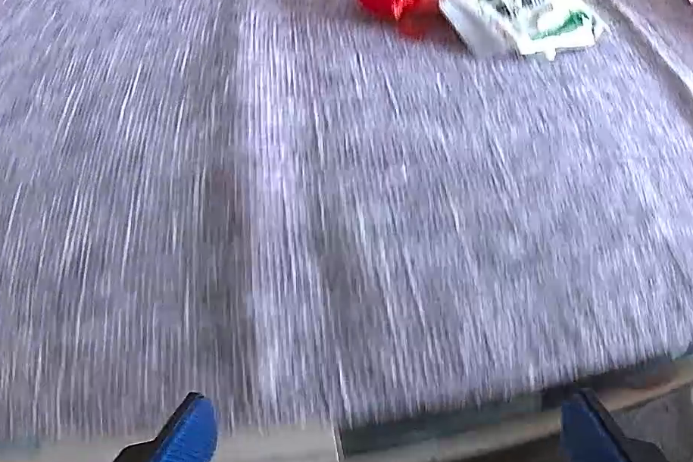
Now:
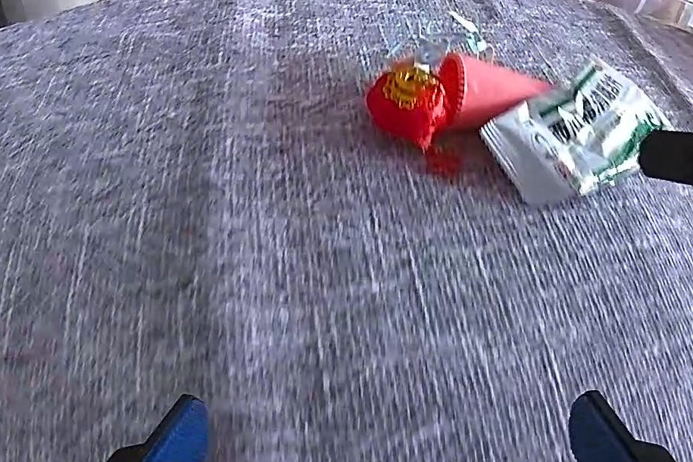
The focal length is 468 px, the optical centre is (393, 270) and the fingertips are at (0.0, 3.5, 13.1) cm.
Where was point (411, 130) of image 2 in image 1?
[388, 6]
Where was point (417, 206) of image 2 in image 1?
[391, 53]
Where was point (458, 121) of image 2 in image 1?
[423, 2]
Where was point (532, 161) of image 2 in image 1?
[478, 26]
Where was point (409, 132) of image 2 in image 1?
[386, 9]
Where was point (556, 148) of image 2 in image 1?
[499, 20]
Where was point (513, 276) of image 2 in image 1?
[465, 96]
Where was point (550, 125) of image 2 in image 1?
[494, 6]
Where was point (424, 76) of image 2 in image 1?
out of view
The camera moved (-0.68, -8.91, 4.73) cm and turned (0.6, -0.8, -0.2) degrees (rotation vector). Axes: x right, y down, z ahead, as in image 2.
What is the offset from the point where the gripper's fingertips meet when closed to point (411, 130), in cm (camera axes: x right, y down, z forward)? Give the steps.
Match in image 1: (388, 6)
Lens distortion: too large to triangulate
Estimated depth ≈ 18.6 cm
Right of the camera ≈ 0.7 cm
Down from the camera ≈ -5.8 cm
Offset = (right, down, depth) - fingertips = (0.7, -5.8, 18.6) - (0.0, 3.5, 13.1) = (0.7, -9.3, 5.5) cm
Would closing now pinch that exact spot? no
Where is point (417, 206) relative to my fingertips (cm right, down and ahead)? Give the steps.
Match in image 1: (391, 53)
Lens distortion: too large to triangulate
Estimated depth ≈ 18.9 cm
Right of the camera = (x - centre x) × depth / focal length = (417 - 393) × 18.9 / 468 = 1.0 cm
Down from the camera = (y - centre y) × depth / focal length = (206 - 270) × 18.9 / 468 = -2.6 cm
Offset = (right, down, depth) - fingertips = (1.0, -2.6, 18.9) - (0.0, 3.5, 13.1) = (1.0, -6.1, 5.8) cm
Would closing now pinch that exact spot? no
